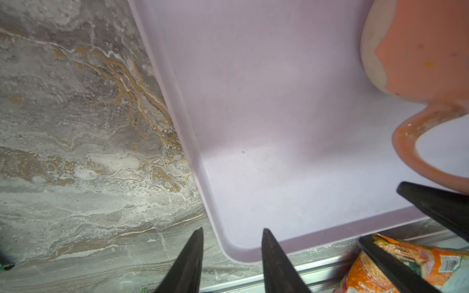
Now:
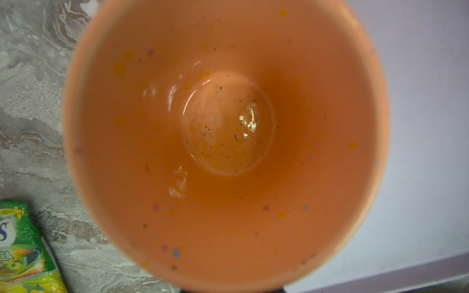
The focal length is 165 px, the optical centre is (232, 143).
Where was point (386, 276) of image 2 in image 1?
[380, 217]
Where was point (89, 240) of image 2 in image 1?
[31, 179]
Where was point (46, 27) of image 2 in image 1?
out of view
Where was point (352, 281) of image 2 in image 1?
[351, 222]
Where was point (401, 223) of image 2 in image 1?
[408, 173]
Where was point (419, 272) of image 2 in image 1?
[404, 213]
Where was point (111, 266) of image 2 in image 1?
[71, 215]
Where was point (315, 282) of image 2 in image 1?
[321, 224]
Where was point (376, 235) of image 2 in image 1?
[386, 182]
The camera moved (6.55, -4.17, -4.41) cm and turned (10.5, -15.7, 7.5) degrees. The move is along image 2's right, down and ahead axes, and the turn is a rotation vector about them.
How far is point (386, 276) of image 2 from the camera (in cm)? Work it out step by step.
In image 1: (380, 217)
Lens distortion: small, but non-square pixels can throw off triangulation
Estimated depth ~ 15.9 cm
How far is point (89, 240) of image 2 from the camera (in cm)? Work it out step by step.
In image 1: (31, 179)
Lens distortion: small, but non-square pixels can throw off triangulation
Estimated depth ~ 21.5 cm
